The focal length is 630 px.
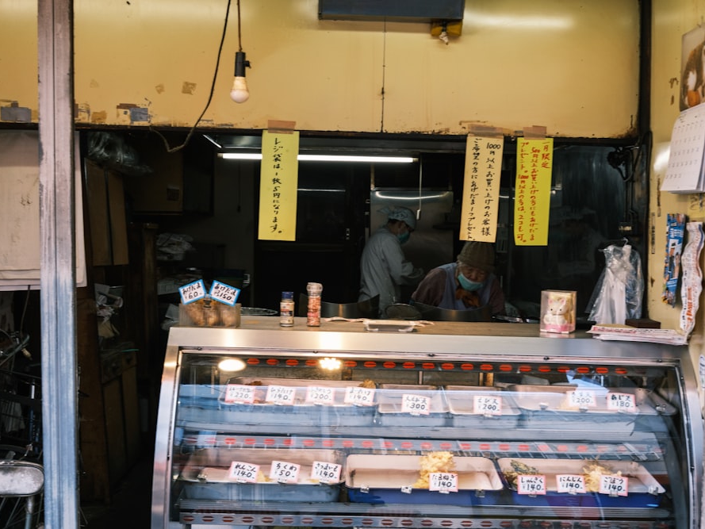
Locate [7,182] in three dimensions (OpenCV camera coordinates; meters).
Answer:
(-2.32, -0.55, 4.30)

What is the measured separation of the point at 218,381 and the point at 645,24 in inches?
133

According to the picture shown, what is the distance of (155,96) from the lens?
4.05 metres

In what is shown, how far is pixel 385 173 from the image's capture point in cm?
838

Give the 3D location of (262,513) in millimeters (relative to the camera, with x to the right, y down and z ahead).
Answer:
(-429, 1193, 3038)

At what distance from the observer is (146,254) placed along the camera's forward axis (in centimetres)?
669

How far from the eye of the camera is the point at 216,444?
3107mm

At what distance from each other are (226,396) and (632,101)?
309cm

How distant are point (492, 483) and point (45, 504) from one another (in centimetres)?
197

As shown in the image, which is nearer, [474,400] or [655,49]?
[474,400]

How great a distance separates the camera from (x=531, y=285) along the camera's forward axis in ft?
23.4

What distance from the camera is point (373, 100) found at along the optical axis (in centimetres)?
406

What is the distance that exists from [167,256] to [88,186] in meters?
2.43

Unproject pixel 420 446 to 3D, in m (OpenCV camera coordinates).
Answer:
(0.34, 0.91, 3.15)

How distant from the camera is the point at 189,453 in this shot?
308cm

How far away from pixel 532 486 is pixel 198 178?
668cm

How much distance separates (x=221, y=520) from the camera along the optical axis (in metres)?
2.97

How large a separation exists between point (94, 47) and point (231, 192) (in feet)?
17.1

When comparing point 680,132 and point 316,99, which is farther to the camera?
point 316,99

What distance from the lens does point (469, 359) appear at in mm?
3134
